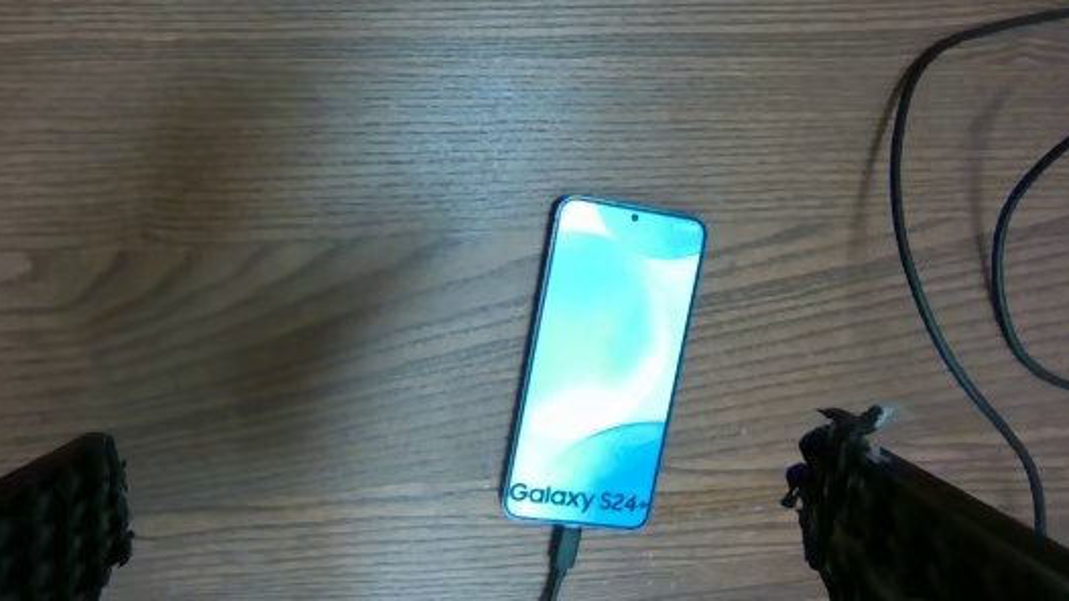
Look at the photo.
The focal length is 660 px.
**Question:** How far away from the viewer does the phone sit?
**Answer:** Approximately 31.0 cm

**Question:** More than 4 cm wide: is that true of the phone? Yes or no?
**Answer:** Yes

**Question:** What is the longest dimension of the phone?
**Answer:** Approximately 15.8 cm

